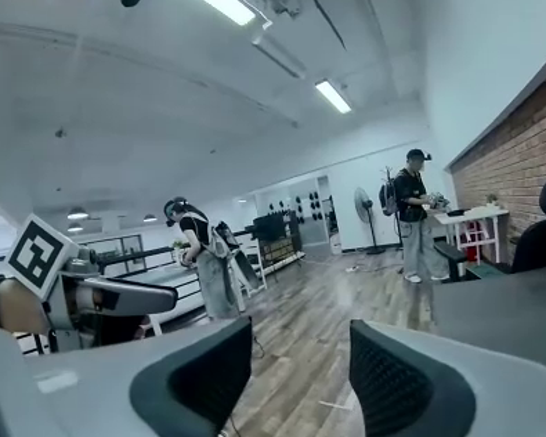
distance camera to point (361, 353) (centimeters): 8.0
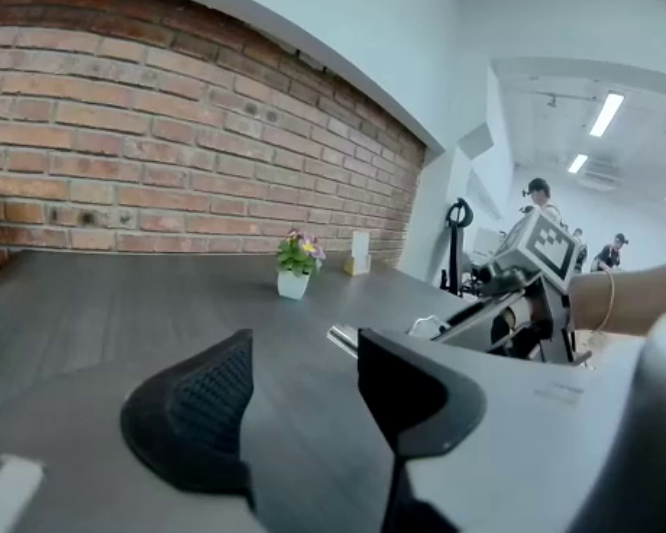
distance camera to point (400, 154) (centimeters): 105.0
